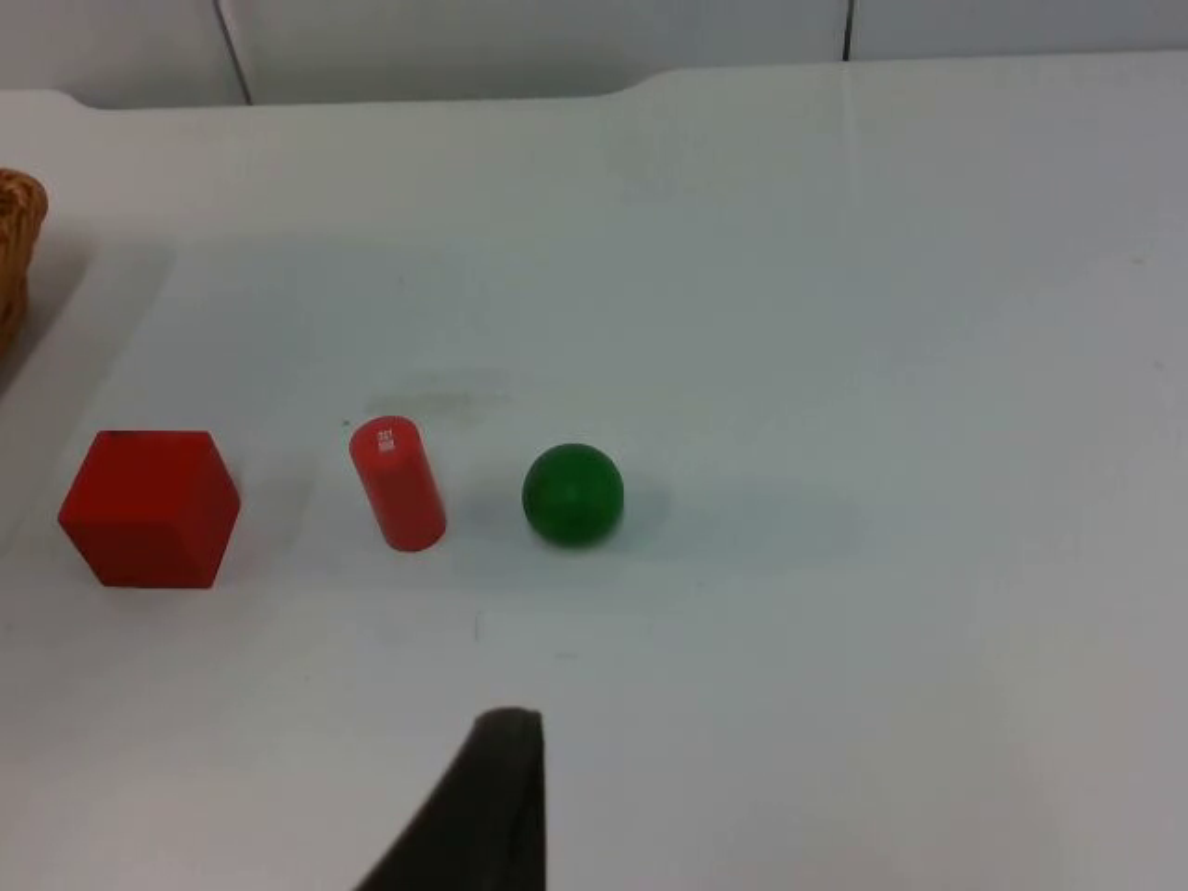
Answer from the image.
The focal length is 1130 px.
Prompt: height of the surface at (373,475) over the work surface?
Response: About 5.2 cm.

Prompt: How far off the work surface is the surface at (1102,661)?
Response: About 0.0 cm.

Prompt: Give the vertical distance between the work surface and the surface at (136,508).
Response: About 4.7 cm.

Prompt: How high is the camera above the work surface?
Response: About 38.7 cm.

